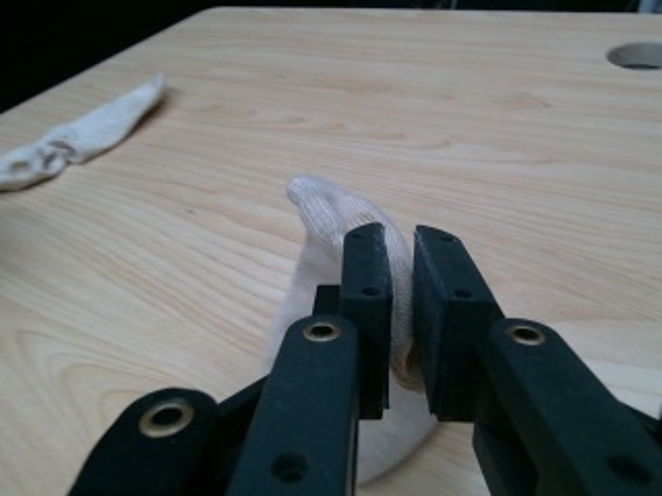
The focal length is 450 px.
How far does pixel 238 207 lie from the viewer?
0.913 ft

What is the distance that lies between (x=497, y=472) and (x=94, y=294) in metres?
0.237

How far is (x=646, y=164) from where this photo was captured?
0.231 metres

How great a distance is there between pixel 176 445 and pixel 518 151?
259 millimetres

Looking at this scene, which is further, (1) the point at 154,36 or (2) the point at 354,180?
(1) the point at 154,36

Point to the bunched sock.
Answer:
(358, 222)

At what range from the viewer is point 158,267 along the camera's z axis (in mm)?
253

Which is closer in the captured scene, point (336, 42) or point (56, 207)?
point (56, 207)

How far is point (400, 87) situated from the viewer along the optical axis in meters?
0.351

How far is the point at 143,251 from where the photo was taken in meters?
0.266

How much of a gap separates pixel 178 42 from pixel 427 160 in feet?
1.339

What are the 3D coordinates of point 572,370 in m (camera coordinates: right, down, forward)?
(0.033, 0.017, 0.060)

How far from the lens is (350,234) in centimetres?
9.9

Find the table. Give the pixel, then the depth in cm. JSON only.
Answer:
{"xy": [563, 176], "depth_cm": 23.8}

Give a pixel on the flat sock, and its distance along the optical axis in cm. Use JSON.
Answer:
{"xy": [69, 141], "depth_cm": 37.1}

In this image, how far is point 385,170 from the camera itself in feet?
0.901

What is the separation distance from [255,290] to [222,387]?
0.171ft

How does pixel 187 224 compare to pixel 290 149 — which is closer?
pixel 187 224

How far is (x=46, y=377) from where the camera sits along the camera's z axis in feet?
0.699

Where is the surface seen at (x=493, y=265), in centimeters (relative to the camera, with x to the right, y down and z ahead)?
(7.5, 0.8, 20.4)
